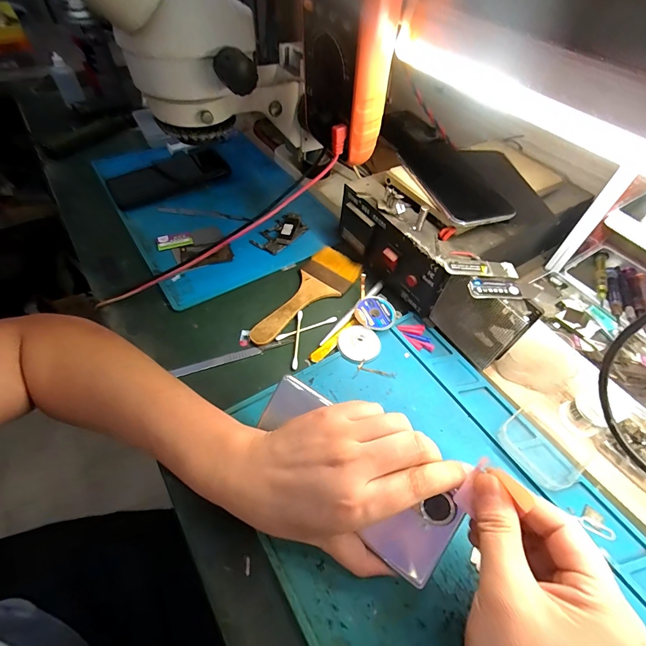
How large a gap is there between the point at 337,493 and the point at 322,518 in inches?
0.71

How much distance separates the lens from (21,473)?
0.949 metres

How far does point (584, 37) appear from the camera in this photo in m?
0.373

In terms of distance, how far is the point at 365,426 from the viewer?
0.232 metres

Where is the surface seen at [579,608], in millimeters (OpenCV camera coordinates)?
(121, 135, 163)

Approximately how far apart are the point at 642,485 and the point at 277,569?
12.33 inches

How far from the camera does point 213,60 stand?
30.0 centimetres

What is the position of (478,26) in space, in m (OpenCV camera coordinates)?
(0.154, -0.292, 0.340)

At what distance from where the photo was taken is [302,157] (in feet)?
1.524

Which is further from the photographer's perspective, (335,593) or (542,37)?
(542,37)

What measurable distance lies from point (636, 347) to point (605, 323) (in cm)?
3.8

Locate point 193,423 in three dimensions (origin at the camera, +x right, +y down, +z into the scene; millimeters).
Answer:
(-92, 72, 246)

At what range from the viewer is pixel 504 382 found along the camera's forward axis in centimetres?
35.2

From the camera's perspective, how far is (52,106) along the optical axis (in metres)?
0.610

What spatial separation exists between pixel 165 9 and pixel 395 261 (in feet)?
0.934

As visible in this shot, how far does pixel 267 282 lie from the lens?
1.351 feet

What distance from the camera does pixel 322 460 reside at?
220mm

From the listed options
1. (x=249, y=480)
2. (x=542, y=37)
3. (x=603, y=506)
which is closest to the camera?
(x=249, y=480)

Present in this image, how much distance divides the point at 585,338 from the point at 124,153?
650 millimetres

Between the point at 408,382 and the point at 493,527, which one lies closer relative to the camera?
the point at 493,527

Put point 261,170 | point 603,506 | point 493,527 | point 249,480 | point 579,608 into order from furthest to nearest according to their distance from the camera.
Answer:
point 261,170, point 603,506, point 249,480, point 493,527, point 579,608

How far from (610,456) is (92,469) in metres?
1.209

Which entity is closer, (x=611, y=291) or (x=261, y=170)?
(x=611, y=291)
